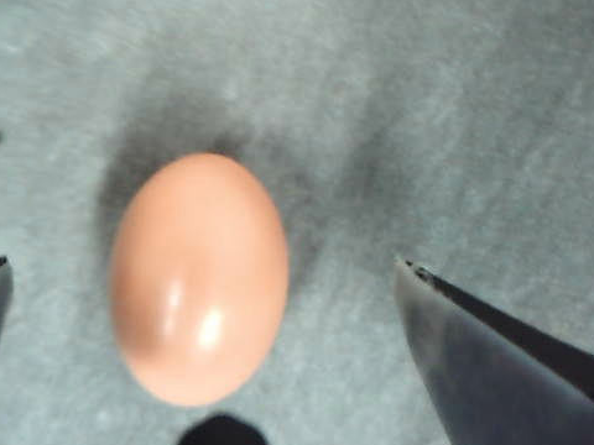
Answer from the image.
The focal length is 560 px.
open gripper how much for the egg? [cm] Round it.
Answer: 4 centimetres
